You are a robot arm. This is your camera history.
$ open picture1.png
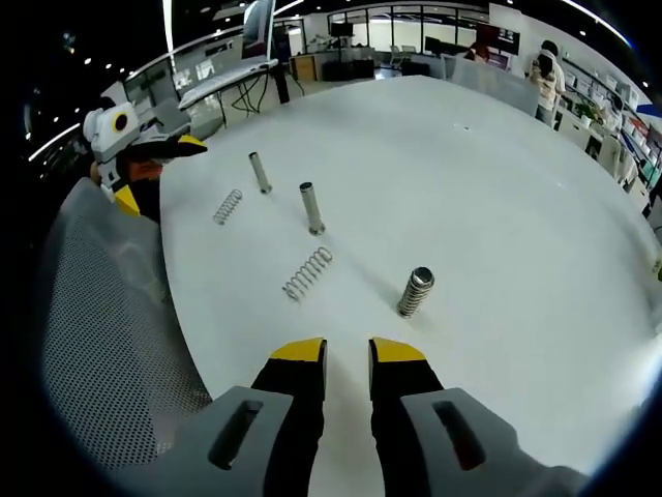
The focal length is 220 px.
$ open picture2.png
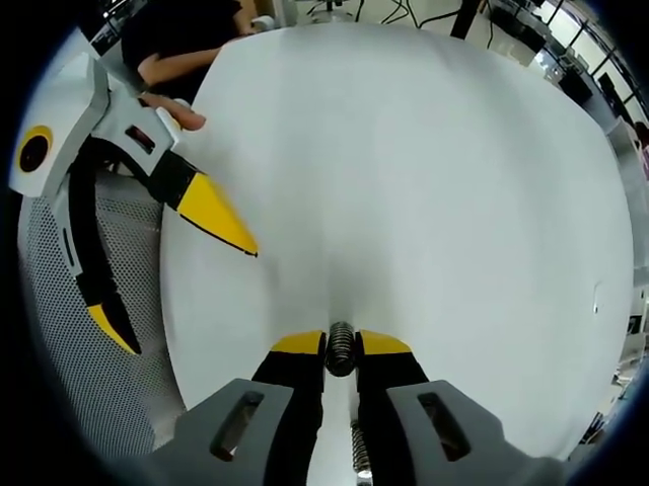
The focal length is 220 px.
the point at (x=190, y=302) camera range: 14.5 cm
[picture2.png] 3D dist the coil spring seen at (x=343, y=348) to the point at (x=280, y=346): 3.2 cm
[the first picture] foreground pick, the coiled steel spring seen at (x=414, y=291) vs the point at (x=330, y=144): the coiled steel spring seen at (x=414, y=291)
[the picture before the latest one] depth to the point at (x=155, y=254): 22.7 cm
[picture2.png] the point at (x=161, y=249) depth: 15.3 cm
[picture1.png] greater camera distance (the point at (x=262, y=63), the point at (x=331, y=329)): the point at (x=262, y=63)
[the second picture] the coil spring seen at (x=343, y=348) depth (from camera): 9.8 cm
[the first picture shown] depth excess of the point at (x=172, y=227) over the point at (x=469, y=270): 8.1 cm
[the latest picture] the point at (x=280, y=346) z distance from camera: 8.5 cm
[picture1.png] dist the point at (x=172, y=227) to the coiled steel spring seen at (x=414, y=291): 33.0 cm
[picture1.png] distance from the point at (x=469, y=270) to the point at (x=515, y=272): 5.9 cm
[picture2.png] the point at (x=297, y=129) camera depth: 16.7 cm
